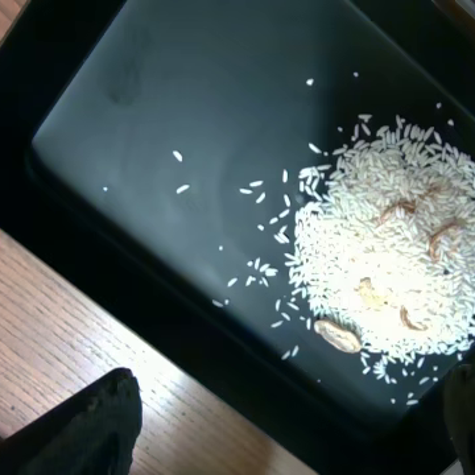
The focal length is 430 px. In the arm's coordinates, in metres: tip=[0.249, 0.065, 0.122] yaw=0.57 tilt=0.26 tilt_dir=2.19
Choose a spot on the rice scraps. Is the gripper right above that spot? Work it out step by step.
Rice scraps: pixel (400, 251)
Where the gripper would land: (291, 255)
Offset right in the image ≈ 0.054 m
Offset up in the image ≈ 0.005 m
Image right, in the arm's axes = (cos(yaw), sin(yaw)) = (cos(0.57), sin(0.57)) = (0.842, 0.540)
Image up, in the arm's axes = (-sin(yaw), cos(yaw)) = (-0.540, 0.842)
Move = offset right · image right + offset up · image up = 0.054 · (0.842, 0.540) + 0.005 · (-0.540, 0.842) = (0.043, 0.033) m
New position = tip + move = (0.249, 0.065) + (0.043, 0.033) = (0.292, 0.098) m
Distance to move = √(0.043² + 0.033²) = 0.054 m
Lined up (within 0.02 m)? 0.054 ≥ 0.02, so no
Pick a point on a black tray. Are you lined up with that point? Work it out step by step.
Black tray: pixel (102, 119)
Where the gripper would land: (291, 255)
Offset right in the image ≈ -0.095 m
Offset up in the image ≈ 0.069 m
Image right, in the arm's axes = (cos(yaw), sin(yaw)) = (cos(0.57), sin(0.57)) = (0.842, 0.540)
Image up, in the arm's axes = (-sin(yaw), cos(yaw)) = (-0.540, 0.842)
Move = offset right · image right + offset up · image up = -0.095 · (0.842, 0.540) + 0.069 · (-0.540, 0.842) = (-0.117, 0.007) m
New position = tip + move = (0.249, 0.065) + (-0.117, 0.007) = (0.132, 0.072) m
Distance to move = √((-0.117)² + 0.007²) = 0.117 m
Lined up (within 0.02 m)? 0.117 ≥ 0.02, so no
